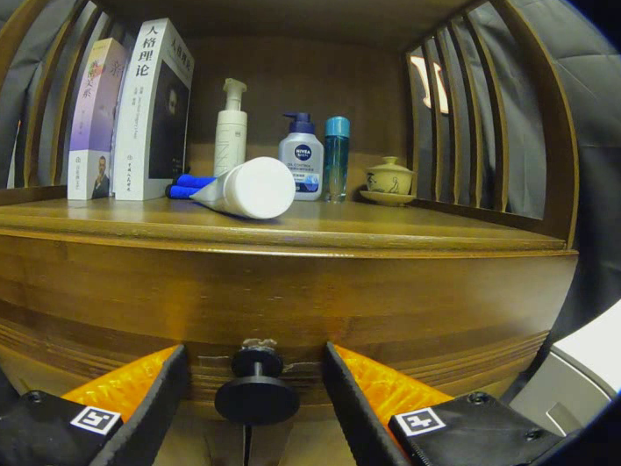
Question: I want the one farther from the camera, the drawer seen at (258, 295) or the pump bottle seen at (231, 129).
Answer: The pump bottle

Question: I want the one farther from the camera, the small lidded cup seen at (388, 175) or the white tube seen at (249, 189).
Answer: The small lidded cup

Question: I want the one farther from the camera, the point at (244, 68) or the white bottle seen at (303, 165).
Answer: The point at (244, 68)

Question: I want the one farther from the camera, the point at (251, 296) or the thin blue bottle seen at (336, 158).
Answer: The thin blue bottle seen at (336, 158)

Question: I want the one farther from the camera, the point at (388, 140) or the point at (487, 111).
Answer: The point at (388, 140)

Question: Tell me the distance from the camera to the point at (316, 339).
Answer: 14.0 cm

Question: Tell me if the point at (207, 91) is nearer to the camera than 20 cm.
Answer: No

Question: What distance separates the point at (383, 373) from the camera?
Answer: 11.0 cm

